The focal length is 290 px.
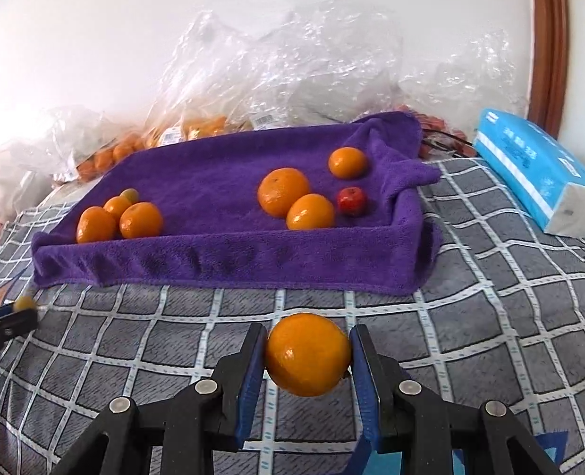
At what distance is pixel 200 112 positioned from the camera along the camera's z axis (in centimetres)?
40.0

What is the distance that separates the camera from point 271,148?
333mm

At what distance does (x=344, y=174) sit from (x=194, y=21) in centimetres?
32.0

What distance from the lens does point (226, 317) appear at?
16.9cm

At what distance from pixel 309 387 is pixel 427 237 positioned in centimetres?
12.8

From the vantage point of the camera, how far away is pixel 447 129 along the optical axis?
32.6cm

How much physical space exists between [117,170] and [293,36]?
0.32 meters

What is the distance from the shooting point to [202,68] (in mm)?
382

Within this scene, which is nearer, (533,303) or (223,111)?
(533,303)

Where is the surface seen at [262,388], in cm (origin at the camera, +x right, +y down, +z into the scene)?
(-1.5, 7.4, 12.9)

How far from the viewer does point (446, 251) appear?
0.571 ft

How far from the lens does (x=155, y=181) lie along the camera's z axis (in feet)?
1.08

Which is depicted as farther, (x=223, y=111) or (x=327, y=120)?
(x=223, y=111)

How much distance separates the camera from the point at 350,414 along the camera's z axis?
0.370 feet

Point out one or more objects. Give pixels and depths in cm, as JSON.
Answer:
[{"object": "blue tissue pack", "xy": [539, 169], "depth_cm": 17.6}, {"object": "small red fruit", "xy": [351, 200], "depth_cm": 21.8}, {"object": "purple towel", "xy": [232, 258], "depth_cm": 17.4}, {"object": "small greenish fruit", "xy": [129, 195], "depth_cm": 27.9}]

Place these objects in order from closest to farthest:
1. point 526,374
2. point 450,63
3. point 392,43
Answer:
point 526,374 < point 392,43 < point 450,63

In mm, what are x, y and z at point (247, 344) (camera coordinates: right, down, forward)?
(-17, 38, 98)

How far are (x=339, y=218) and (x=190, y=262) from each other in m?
0.12
